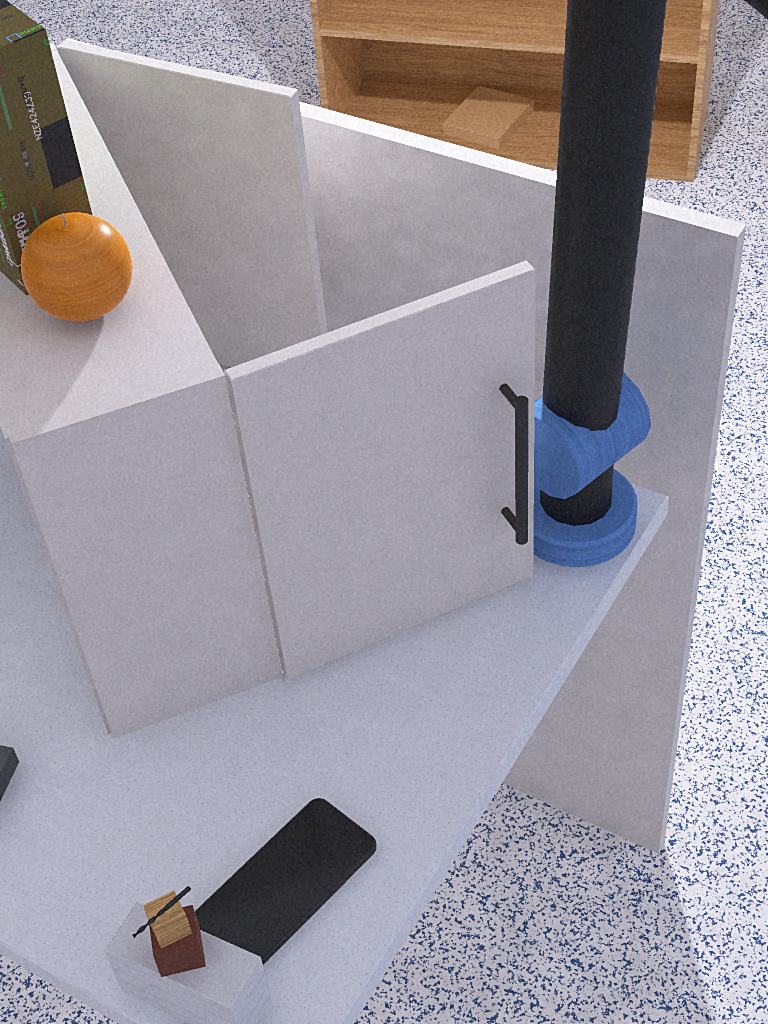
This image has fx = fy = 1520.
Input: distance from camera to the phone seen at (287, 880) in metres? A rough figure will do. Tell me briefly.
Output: The range from the camera to the phone seen at (287, 880) is 1.2 meters.
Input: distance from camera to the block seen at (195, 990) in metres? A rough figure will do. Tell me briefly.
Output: The range from the camera to the block seen at (195, 990) is 1.1 meters.
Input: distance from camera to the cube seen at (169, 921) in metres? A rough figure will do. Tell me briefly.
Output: The range from the camera to the cube seen at (169, 921) is 1.1 meters.
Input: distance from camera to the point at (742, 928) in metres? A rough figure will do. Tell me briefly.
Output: The range from the camera to the point at (742, 928) is 2.0 meters.
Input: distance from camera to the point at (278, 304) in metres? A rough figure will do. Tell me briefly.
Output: The range from the camera to the point at (278, 304) is 1.5 meters.
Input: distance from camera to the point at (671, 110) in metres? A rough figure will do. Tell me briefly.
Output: The range from the camera to the point at (671, 110) is 3.3 meters.
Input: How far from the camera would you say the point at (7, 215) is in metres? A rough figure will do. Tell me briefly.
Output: The point at (7, 215) lies at roughly 1.1 meters from the camera.
